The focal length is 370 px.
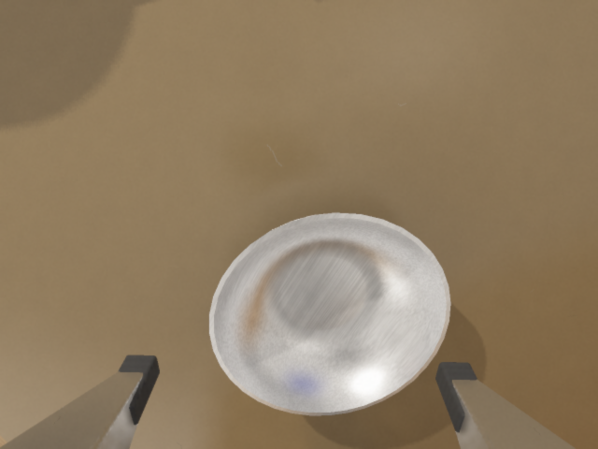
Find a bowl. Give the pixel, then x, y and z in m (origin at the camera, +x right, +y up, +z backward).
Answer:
(329, 314), at (0.024, -0.071, -0.290)

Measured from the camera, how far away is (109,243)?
0.26 metres

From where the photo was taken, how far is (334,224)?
0.807 ft

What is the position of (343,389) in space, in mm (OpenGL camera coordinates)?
(35, -128, -288)

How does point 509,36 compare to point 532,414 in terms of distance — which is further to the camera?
point 532,414

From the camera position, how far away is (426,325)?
269 mm

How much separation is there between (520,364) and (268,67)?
1.077 ft

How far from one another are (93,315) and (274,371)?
0.467ft

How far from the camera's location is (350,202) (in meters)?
0.26

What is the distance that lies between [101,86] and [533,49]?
26.7cm

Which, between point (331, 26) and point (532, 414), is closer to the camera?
point (331, 26)

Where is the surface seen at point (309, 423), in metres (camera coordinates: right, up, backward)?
(0.010, -0.182, -0.339)

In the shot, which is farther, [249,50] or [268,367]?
[268,367]

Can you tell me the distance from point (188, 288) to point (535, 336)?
0.30m

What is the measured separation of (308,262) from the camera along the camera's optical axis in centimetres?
27.1

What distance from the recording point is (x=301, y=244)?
262 millimetres

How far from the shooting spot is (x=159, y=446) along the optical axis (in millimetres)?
334

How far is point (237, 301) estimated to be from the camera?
26.1cm
